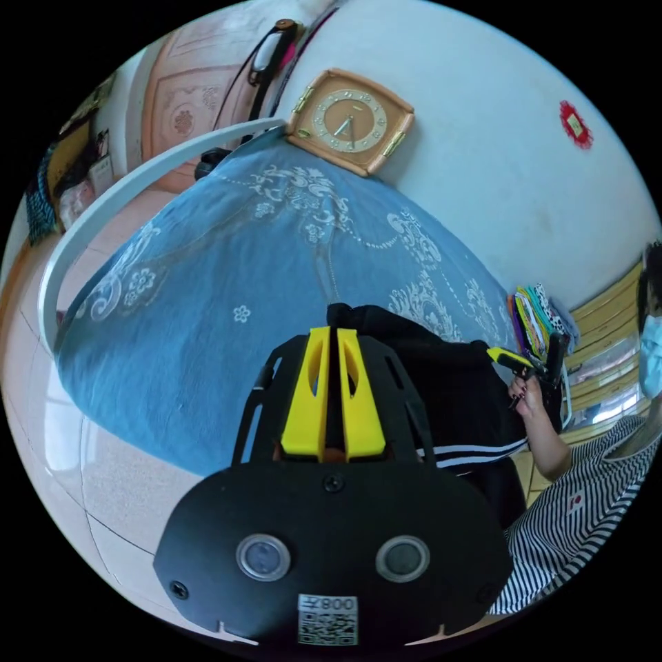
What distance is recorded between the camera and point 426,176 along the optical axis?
2.083 feet

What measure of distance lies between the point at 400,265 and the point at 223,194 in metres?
0.470

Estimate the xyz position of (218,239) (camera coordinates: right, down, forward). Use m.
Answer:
(-0.208, -0.175, 0.282)

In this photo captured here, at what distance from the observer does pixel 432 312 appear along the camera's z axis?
475 millimetres

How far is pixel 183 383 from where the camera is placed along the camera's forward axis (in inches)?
7.72

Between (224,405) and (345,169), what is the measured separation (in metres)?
0.833

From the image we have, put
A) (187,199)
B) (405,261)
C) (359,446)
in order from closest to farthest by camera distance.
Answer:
(359,446)
(187,199)
(405,261)

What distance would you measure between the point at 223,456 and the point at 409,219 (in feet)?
2.810

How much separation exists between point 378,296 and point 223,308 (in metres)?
0.300

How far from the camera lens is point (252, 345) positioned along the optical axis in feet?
0.837

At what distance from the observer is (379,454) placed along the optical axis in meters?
0.061

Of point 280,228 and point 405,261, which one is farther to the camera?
point 405,261

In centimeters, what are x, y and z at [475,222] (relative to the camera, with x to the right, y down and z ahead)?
(73.4, -60.4, 74.6)

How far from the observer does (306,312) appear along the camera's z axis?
312mm

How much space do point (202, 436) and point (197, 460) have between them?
0.032m

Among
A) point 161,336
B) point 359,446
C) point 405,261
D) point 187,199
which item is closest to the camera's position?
point 359,446

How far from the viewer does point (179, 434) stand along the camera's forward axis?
172mm

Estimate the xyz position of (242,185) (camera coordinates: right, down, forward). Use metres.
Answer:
(-0.222, -0.363, 0.342)

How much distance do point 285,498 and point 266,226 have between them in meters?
0.418

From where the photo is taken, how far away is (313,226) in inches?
15.47

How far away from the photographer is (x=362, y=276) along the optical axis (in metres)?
0.401

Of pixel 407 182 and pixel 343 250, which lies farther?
pixel 407 182

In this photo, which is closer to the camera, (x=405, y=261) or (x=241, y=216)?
(x=241, y=216)
